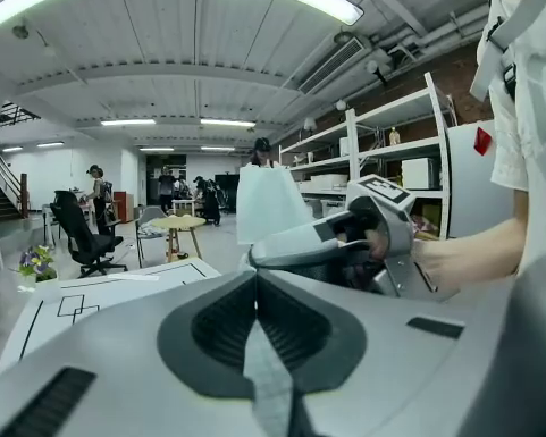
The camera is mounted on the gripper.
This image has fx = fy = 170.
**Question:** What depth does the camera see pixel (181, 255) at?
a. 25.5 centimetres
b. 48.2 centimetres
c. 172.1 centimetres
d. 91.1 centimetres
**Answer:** c

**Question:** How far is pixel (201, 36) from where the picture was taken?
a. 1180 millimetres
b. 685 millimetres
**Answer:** a

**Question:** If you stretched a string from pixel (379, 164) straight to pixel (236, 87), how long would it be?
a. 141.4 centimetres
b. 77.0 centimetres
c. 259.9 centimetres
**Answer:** c

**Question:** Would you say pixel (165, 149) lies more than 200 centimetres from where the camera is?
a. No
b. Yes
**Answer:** b

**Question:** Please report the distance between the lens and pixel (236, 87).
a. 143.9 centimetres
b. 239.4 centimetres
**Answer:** b

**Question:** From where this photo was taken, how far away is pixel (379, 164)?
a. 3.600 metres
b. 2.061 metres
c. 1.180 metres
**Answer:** b

